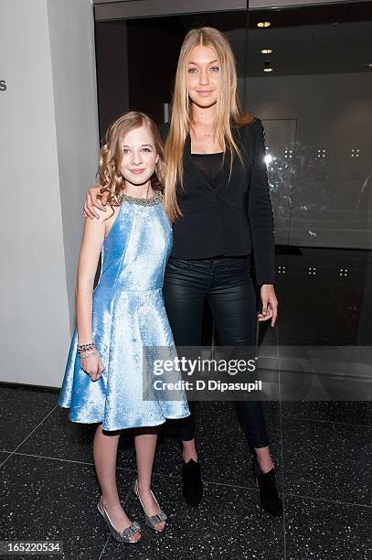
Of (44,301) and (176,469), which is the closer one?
(176,469)

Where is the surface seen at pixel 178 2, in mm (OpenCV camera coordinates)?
(-41, -1554, 2318)

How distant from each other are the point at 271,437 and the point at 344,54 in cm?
222

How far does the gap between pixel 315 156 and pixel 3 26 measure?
1.92 metres

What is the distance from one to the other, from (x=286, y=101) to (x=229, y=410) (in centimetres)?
191

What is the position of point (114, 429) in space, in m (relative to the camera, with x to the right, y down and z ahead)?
(-0.25, 0.52, 1.43)

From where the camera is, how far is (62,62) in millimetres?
2203

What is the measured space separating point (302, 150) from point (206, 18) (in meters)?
0.95

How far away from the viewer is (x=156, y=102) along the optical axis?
96.7 inches

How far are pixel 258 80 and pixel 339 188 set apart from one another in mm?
850

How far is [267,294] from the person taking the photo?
5.68ft

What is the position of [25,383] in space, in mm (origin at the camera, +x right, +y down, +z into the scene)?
(-1042, 672, 2680)

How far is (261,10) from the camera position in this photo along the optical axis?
2.31 meters

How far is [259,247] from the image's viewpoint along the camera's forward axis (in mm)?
1683

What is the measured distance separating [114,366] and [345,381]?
197 centimetres

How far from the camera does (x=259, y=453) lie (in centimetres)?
180

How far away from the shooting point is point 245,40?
2.37m

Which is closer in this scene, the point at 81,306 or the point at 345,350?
the point at 81,306

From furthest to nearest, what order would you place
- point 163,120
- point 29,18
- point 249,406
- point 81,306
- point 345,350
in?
point 345,350, point 163,120, point 29,18, point 249,406, point 81,306

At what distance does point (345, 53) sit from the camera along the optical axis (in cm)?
241

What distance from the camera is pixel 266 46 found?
243cm

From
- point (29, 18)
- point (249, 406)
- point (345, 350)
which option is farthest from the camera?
point (345, 350)

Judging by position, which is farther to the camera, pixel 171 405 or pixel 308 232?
pixel 308 232
